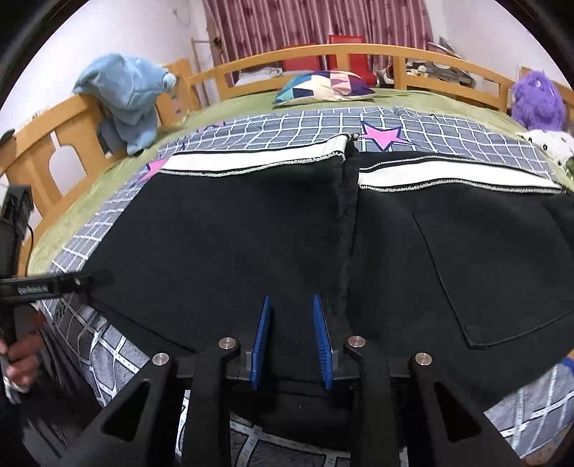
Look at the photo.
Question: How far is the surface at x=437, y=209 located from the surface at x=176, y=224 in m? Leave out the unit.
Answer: 0.25

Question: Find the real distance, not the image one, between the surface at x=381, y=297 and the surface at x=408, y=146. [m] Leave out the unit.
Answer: 0.29

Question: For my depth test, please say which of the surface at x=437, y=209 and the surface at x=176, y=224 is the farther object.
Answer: surface at x=176, y=224

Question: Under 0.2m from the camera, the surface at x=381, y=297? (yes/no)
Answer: Yes.

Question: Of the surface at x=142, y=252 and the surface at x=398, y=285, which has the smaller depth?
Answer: surface at x=398, y=285

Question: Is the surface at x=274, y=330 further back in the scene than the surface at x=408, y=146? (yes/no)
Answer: No.

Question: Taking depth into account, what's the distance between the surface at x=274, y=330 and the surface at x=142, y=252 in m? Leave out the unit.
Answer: 0.15

